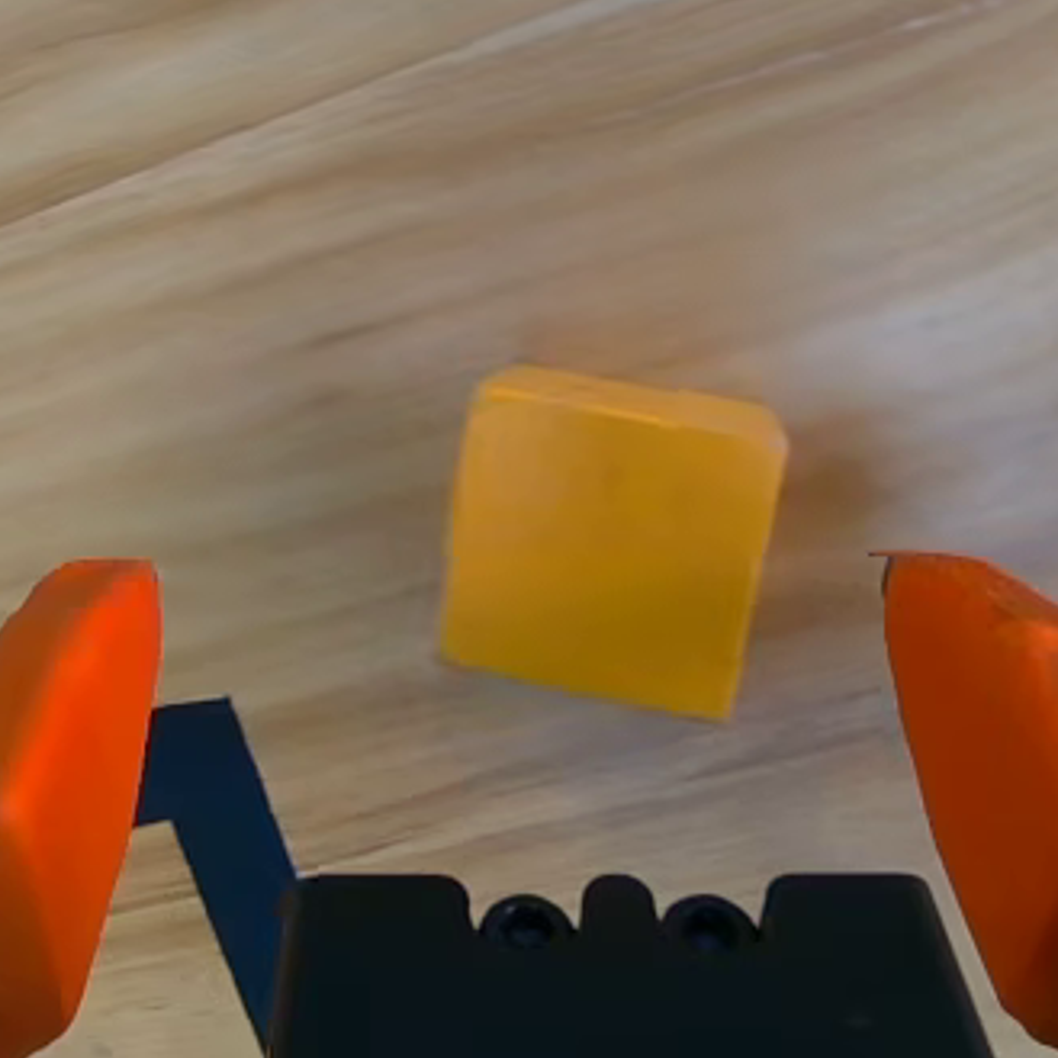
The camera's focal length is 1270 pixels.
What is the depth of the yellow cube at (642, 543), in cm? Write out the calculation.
Real size: about 4.0 cm
Endpoints: (454, 506), (760, 567)
Apparent size = sqrt((760 - 454)^2 + (567 - 506)^2) = 312 px
Distance = focal length * real size / apparent size = 1270 * 4.0 / 312 = 16.3 cm
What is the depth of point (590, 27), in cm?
18.5
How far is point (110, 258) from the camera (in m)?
0.206
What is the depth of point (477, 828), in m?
0.218
